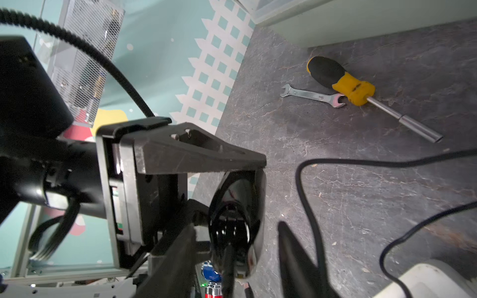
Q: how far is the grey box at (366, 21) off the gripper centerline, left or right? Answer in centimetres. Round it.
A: That's 15 cm right.
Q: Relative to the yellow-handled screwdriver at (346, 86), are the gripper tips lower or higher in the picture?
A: The gripper tips are lower in the picture.
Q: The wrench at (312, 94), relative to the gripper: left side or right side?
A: I'd say right.
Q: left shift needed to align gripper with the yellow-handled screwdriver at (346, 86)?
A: Nope.
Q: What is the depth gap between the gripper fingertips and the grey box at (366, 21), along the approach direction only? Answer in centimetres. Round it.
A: Something like 17 cm.
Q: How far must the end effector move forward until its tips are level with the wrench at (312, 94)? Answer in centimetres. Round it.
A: Roughly 22 cm ahead of the tips.
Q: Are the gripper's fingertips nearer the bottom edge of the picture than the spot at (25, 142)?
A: Yep.
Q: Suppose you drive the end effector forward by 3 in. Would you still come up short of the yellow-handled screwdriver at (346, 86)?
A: Yep.
